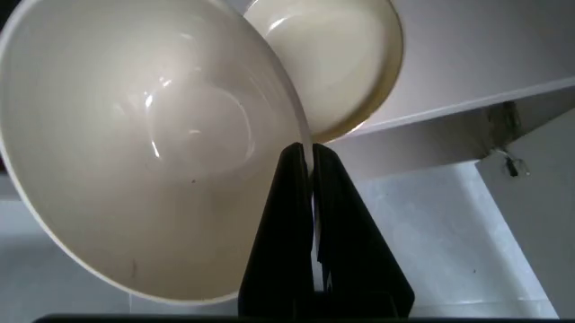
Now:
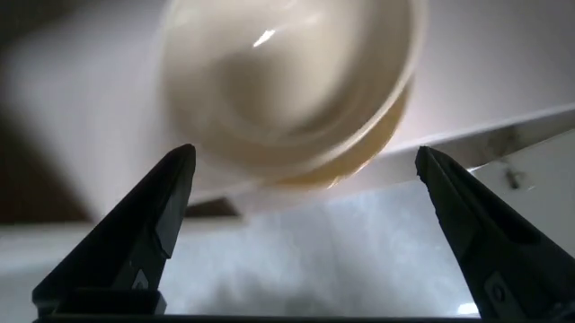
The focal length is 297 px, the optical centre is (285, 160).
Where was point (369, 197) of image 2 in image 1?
[381, 184]
